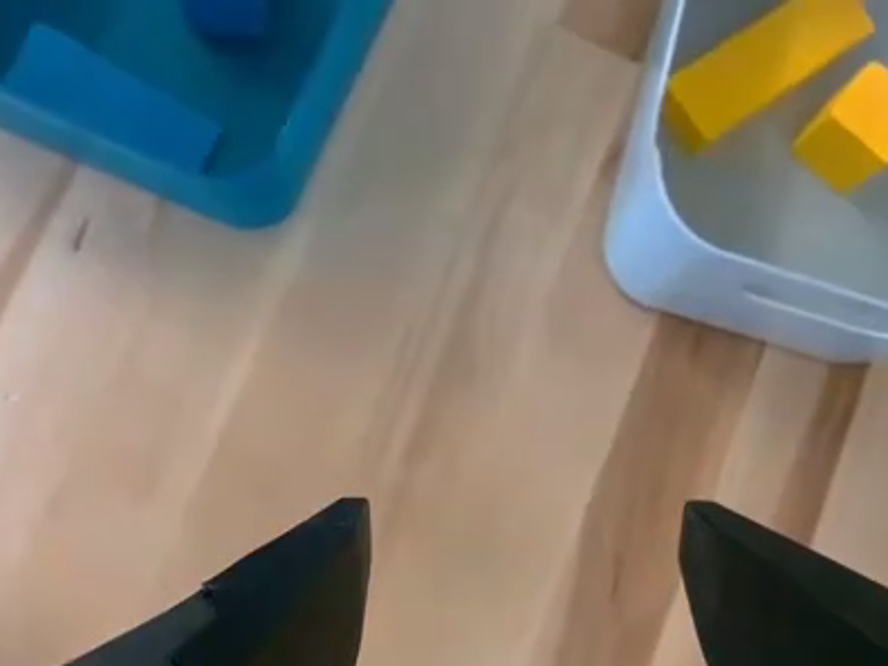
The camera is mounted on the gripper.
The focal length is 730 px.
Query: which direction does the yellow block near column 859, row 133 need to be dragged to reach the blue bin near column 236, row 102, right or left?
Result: Left.
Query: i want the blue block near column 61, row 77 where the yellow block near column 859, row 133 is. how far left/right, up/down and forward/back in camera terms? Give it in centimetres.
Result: Right by 28.4 centimeters / down by 1.0 centimeters / forward by 2.4 centimeters.
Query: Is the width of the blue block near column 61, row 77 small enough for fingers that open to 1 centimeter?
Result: No.
